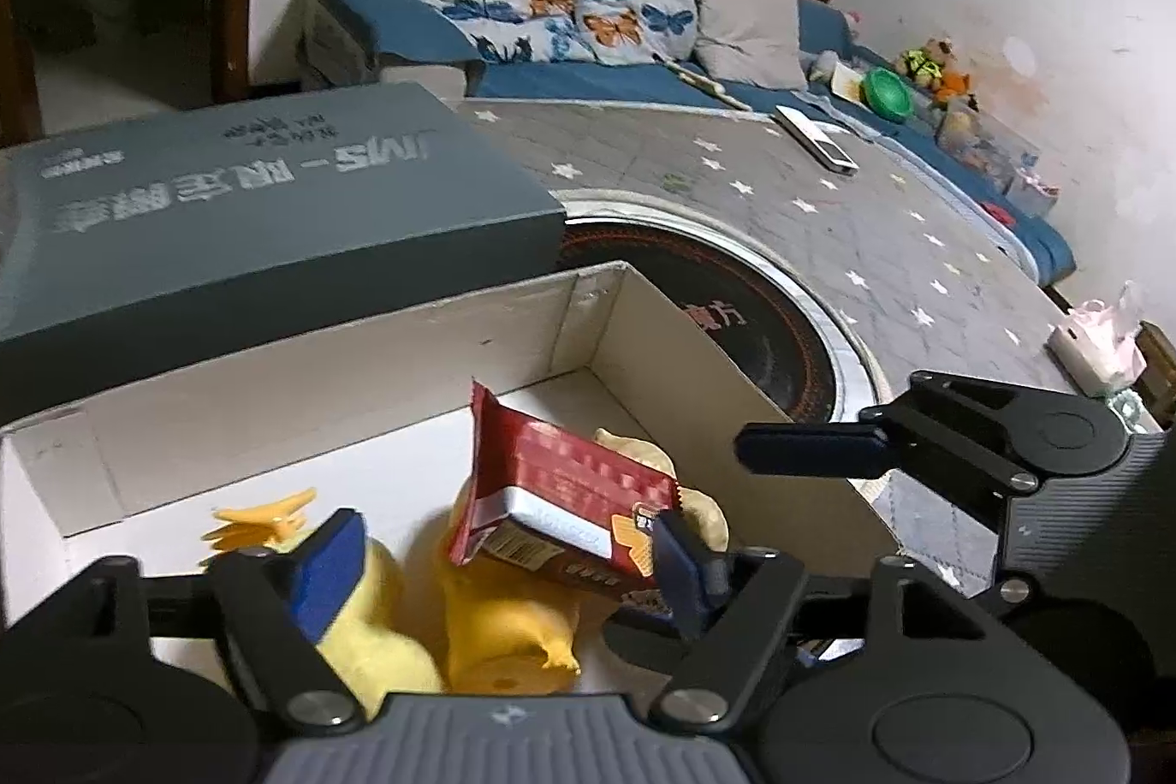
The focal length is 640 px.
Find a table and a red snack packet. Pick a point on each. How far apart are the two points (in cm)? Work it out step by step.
Table: pixel (838, 218), depth ≈ 55.0 cm
Red snack packet: pixel (564, 509), depth ≈ 17.6 cm
Difference across the image ≈ 35.8 cm
Depth difference = 55.0 − 17.6 = 37.4 cm
Total distance = √(difference across the image² + depth difference²) = √(35.8² + 37.4²) = 51.8 cm
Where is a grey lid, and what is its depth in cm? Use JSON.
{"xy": [256, 210], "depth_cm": 27.3}
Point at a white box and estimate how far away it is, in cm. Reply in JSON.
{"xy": [324, 381], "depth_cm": 23.7}
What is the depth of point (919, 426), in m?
0.158
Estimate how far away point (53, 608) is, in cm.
7.0
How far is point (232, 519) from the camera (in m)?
0.181
